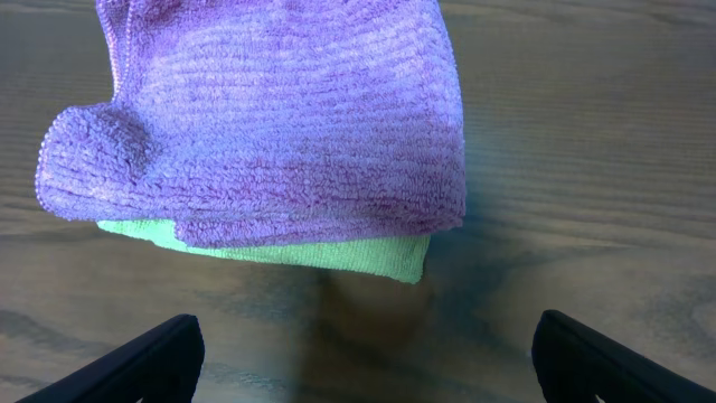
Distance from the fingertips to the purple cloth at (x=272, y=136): 3.5 inches.
